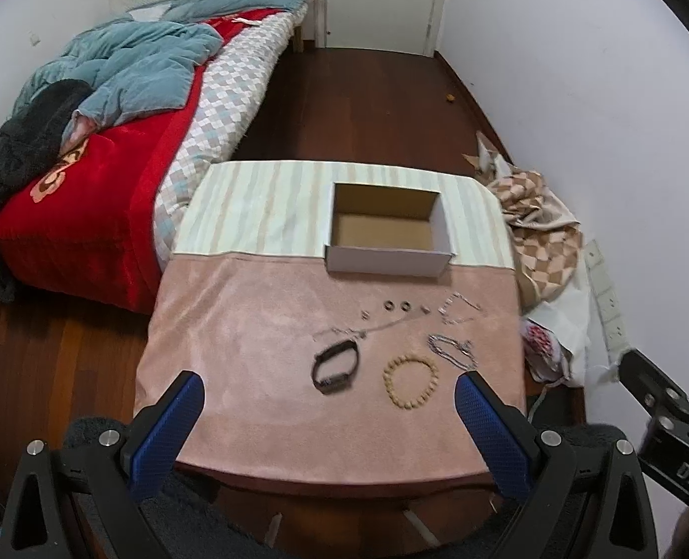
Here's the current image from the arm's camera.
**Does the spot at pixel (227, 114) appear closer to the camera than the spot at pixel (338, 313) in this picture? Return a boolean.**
False

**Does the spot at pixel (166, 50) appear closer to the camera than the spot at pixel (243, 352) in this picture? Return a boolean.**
False

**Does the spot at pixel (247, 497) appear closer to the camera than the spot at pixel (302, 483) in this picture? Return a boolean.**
False

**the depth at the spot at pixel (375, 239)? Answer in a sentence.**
The z-distance from the camera to the spot at pixel (375, 239) is 486 mm.

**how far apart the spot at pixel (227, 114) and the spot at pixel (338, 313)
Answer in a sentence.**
The Euclidean distance from the spot at pixel (227, 114) to the spot at pixel (338, 313) measures 572 mm.

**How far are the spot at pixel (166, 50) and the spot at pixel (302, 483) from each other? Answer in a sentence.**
The spot at pixel (166, 50) and the spot at pixel (302, 483) are 1076 mm apart.

